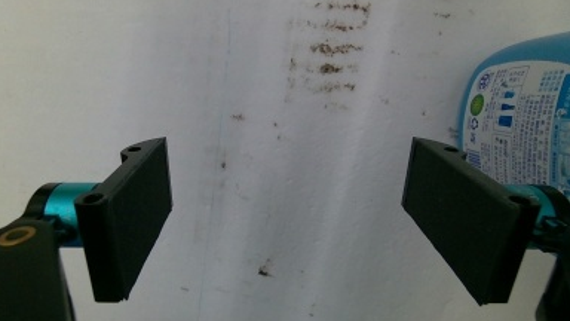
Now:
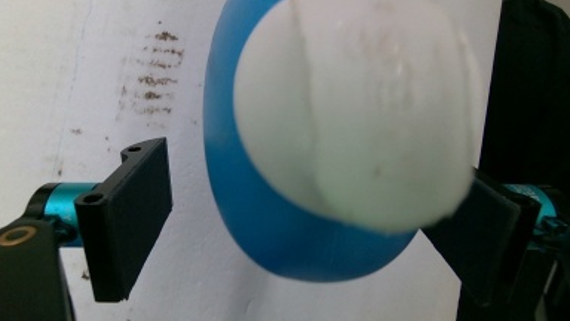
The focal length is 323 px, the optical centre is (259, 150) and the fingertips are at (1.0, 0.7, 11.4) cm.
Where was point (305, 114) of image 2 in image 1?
out of view
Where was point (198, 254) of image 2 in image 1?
[388, 253]
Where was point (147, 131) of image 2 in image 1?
[325, 114]
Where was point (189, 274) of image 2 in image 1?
[378, 272]
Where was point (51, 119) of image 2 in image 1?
[206, 104]
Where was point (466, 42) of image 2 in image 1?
out of view
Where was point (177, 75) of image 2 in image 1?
[362, 39]
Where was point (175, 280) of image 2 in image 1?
[362, 278]
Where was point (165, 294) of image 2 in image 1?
[351, 292]
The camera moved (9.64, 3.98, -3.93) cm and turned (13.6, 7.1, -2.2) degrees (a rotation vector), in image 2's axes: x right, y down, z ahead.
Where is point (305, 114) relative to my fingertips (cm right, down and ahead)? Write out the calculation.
In image 1: out of view, so can't triangulate
Depth ≈ 8.3 cm
Right of the camera = (x - centre x) · depth / focal length = (305 - 259) · 8.3 / 323 = 1.2 cm
Down from the camera = (y - centre y) · depth / focal length = (114 - 150) · 8.3 / 323 = -0.9 cm
Offset = (right, down, depth) - fingertips = (1.2, -0.9, 8.3) - (1.0, 0.7, 11.4) = (0.2, -1.6, -3.1) cm
Between the fingers? no
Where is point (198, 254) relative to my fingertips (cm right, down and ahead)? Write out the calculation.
In image 1: (388, 253)
Lens distortion: small
With the camera's turn undone = (388, 253) rotated by (-13.6, -7.1, 2.2) degrees = (349, 344)
Shift in x = 349 - 198 = 151 px
Pixels from centre = 349 - 259 = 90 px
Depth = (focal length · move right - pixels from centre · move ahead) / shift = (323 · 9.64 - 90 · (-3.93)) / 151 = (3113.72 - (-353.7)) / 151 = 3467.42 / 151 = 23.0 cm
Right of the camera = (x - centre x) · depth / focal length = (198 - 259) · 23.0 / 323 = -4.3 cm
Down from the camera = (y - centre y) · depth / focal length = (254 - 150) · 23.0 / 323 = 7.4 cm
Offset = (right, down, depth) - fingertips = (-4.3, 7.4, 23.0) - (1.0, 0.7, 11.4) = (-5.3, 6.7, 11.6) cm
Between the fingers? no
